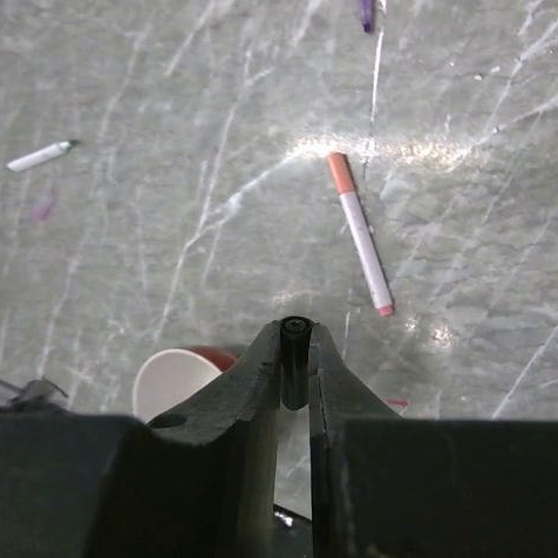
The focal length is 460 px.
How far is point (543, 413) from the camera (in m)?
0.301
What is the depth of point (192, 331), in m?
0.428
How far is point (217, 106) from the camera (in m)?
0.382
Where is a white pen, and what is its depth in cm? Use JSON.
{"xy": [339, 164], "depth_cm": 33.2}
